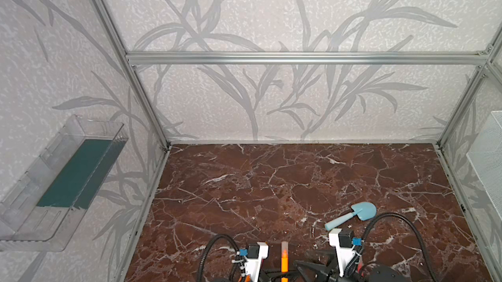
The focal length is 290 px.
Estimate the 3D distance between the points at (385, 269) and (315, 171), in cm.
63.7
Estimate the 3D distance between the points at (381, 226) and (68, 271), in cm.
91.3
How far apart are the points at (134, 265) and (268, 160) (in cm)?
58.7
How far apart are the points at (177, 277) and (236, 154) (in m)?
0.524
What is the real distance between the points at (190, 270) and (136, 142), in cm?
51.6
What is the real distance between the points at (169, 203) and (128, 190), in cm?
14.4
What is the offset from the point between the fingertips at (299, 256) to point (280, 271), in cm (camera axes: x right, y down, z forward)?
-4.6, 4.5, 3.4
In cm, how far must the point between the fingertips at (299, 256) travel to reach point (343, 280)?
11.4
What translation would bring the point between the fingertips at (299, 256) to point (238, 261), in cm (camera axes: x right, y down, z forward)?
-13.6, 0.5, -1.5
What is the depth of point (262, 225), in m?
0.993
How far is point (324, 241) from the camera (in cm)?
95.5
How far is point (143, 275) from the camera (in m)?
0.884
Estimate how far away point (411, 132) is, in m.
1.258
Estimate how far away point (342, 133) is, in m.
1.255
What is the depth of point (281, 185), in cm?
109.6
